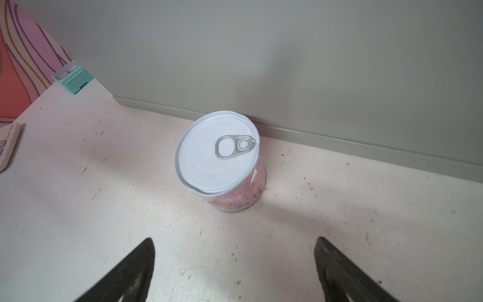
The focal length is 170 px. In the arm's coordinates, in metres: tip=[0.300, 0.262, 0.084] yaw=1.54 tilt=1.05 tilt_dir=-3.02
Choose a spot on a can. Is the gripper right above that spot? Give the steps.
Can: pixel (220, 159)
Going straight down, the gripper lands at: (249, 253)
Gap right in the image ≈ -0.011 m
Gap up in the image ≈ 0.060 m
Image right, in the arm's axes = (cos(yaw), sin(yaw)) = (cos(1.54), sin(1.54)) = (0.031, 1.000)
Image up, in the arm's axes = (-sin(yaw), cos(yaw)) = (-1.000, 0.031)
Move = gap right × image right + gap up × image up = -0.011 × (0.031, 1.000) + 0.060 × (-1.000, 0.031) = (-0.060, -0.009) m
Target = tip + move = (0.300, 0.262) + (-0.060, -0.009) = (0.240, 0.253) m
Length of the move = √((-0.060)² + (-0.009)²) = 0.061 m
Lined up (within 0.02 m)? 0.061 ≥ 0.02, so no
